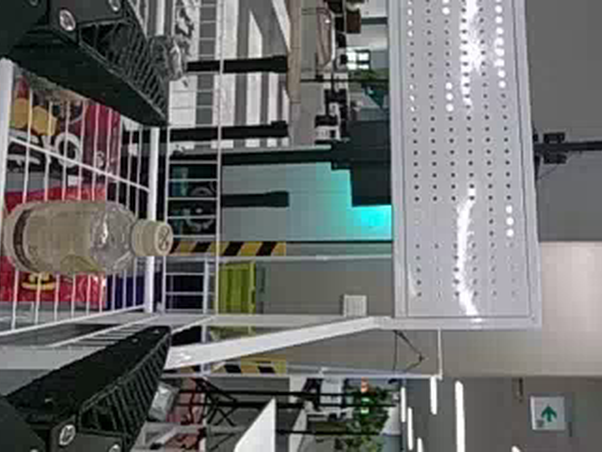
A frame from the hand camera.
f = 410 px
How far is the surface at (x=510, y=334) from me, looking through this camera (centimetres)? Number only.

201.4

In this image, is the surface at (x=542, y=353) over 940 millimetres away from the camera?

yes

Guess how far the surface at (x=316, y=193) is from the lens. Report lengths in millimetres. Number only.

2347

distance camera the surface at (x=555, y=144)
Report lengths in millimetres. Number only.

1357

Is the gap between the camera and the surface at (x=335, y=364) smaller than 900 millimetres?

no

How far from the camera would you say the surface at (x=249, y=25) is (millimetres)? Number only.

4397

